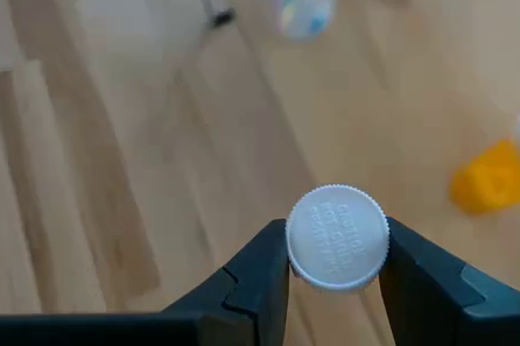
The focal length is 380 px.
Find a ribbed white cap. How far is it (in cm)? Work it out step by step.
Location: (337, 225)
Endpoints: (337, 185), (337, 290)
Span in pixels = 290 − 185 = 105 px
Actual span ≈ 2.6 cm
Depth = focal length × actual span ÷ span in pixels = 380 × 2.6 ÷ 105 = 9.4 cm
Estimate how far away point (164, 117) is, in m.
0.323
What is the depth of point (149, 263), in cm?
29.0
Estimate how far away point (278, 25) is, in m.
0.178
